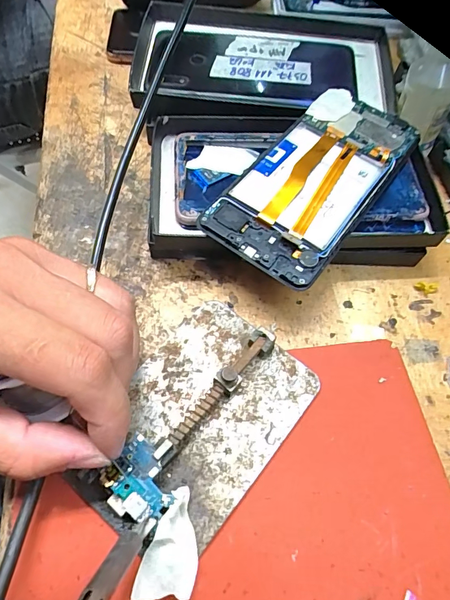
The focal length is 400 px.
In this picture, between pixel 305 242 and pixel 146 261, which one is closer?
pixel 305 242

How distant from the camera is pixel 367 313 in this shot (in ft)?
0.806

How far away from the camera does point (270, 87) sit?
11.32 inches

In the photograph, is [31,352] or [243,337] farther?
[243,337]

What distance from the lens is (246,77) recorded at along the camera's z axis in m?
0.290

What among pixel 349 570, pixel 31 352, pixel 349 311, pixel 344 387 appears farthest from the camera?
pixel 349 311

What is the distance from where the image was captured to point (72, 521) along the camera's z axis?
0.596ft

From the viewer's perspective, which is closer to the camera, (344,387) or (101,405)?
(101,405)

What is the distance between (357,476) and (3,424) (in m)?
0.159

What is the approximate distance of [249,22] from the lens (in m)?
0.321

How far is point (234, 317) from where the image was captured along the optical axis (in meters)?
0.231

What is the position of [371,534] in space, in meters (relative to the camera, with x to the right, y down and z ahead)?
(0.067, 0.108, 0.185)

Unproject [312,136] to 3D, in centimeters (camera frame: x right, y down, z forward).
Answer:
(5.5, -10.2, 25.3)

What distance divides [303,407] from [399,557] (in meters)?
0.076

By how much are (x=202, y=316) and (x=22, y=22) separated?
55.3 centimetres

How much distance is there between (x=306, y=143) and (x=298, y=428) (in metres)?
0.169

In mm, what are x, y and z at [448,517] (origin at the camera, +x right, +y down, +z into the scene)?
(105, 103, 191)

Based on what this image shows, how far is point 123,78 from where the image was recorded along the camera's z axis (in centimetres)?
33.8

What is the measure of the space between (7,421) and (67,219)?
151mm

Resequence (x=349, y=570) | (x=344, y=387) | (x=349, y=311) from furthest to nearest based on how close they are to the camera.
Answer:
(x=349, y=311), (x=344, y=387), (x=349, y=570)

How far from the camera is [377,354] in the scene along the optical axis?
22.7 centimetres

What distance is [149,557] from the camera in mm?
167

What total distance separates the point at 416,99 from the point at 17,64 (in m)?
0.538
